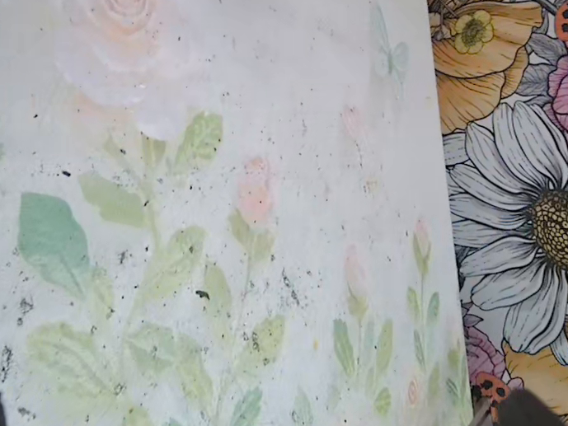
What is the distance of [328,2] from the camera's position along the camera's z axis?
49.9 centimetres

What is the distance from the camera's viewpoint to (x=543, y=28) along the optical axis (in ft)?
2.512

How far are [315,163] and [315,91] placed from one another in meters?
0.059

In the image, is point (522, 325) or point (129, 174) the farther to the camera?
point (522, 325)

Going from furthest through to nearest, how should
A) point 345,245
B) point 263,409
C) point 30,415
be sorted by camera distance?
point 345,245, point 263,409, point 30,415

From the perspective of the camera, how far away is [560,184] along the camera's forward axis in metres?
0.773

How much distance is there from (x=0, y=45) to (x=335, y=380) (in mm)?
344

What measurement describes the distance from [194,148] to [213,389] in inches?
5.19

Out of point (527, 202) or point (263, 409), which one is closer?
point (263, 409)

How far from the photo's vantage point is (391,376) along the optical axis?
1.844 feet

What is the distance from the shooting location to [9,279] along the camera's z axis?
0.235 meters

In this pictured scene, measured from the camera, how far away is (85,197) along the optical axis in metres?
0.267

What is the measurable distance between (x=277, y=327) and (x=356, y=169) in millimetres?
182

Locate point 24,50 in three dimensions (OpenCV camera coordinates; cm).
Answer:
(-11.8, -6.9, 23.9)

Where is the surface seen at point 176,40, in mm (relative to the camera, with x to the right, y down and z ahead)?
(-66, -98, 323)

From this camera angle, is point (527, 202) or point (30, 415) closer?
point (30, 415)

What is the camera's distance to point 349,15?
21.11 inches

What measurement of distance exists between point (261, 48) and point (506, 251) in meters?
0.553

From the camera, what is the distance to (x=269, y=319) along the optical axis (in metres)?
0.394

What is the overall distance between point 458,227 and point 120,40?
66.7 centimetres

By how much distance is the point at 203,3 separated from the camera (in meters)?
0.345

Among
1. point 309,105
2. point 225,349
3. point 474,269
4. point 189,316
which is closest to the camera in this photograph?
point 189,316

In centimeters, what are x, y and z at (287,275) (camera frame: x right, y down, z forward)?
(0.1, 3.9, 41.7)
